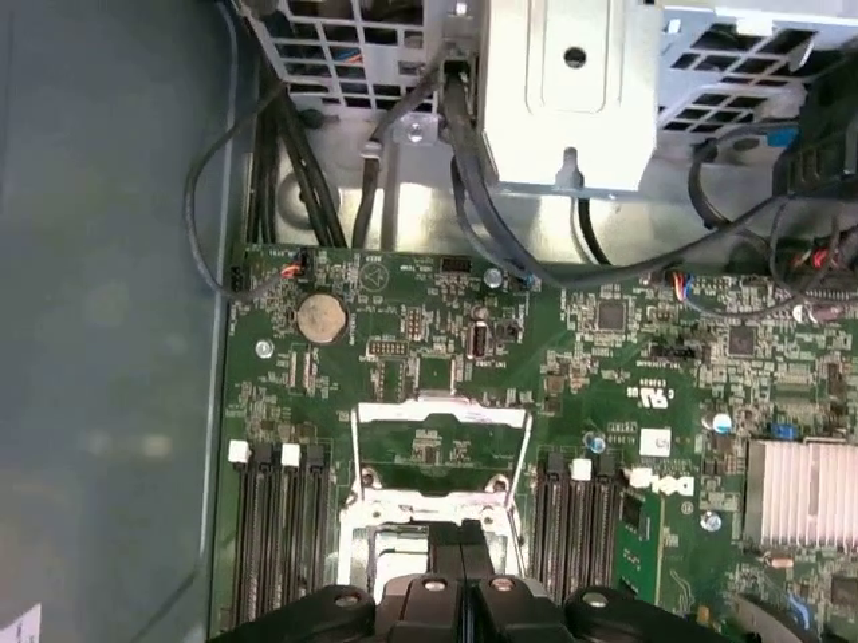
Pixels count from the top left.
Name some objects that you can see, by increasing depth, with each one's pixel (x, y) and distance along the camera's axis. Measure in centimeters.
1. black cable: [464, 141]; 15.7 cm
2. black cable: [467, 229]; 17.0 cm
3. black cable: [200, 164]; 18.5 cm
4. black cable: [425, 87]; 20.0 cm
5. black cable: [712, 217]; 21.6 cm
6. black cable: [794, 299]; 21.7 cm
7. black memory slot: [246, 488]; 21.8 cm
8. silver heat sink: [799, 494]; 21.9 cm
9. black memory slot: [294, 590]; 21.9 cm
10. black cable: [833, 251]; 21.9 cm
11. black memory slot: [321, 476]; 22.0 cm
12. black memory slot: [270, 571]; 22.0 cm
13. black memory slot: [607, 493]; 22.2 cm
14. black memory slot: [542, 485]; 22.2 cm
15. black memory slot: [557, 547]; 22.2 cm
16. black memory slot: [581, 505]; 22.4 cm
17. green motherboard: [645, 445]; 22.7 cm
18. black cable: [583, 215]; 23.1 cm
19. black cable: [313, 182]; 23.4 cm

